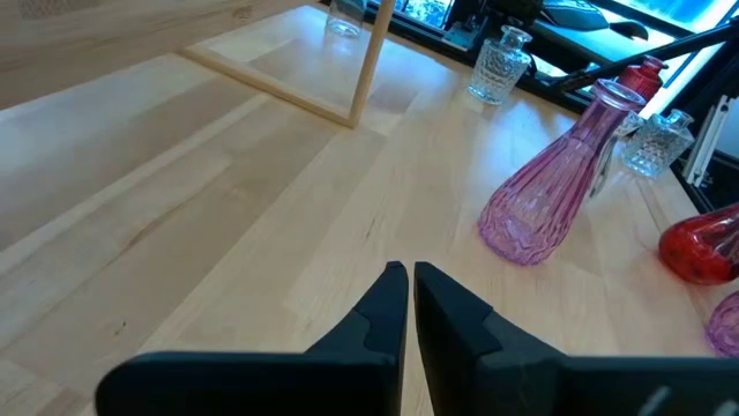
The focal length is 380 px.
**left or right for the squat ribbed pink vase near 527,217**
Right, judging by the image.

**Give the lateral move that would center the gripper on the red vase near 699,243. In cm, please.**
About 30.8 cm right, I think.

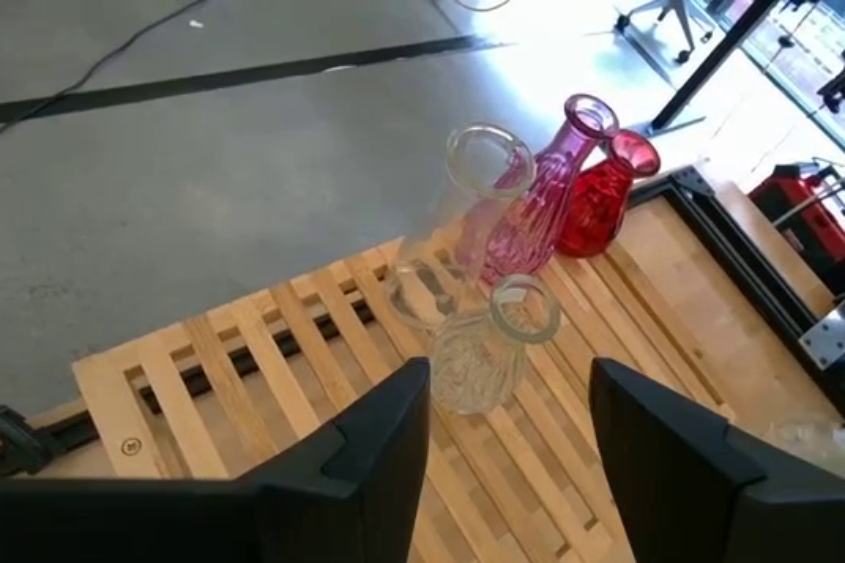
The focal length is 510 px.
**left or right for the pink vase near 525,235**
Right, judging by the image.

**Give the lateral move that would center the gripper on the red vase near 599,197. In cm, please.**
About 9.5 cm right, I think.

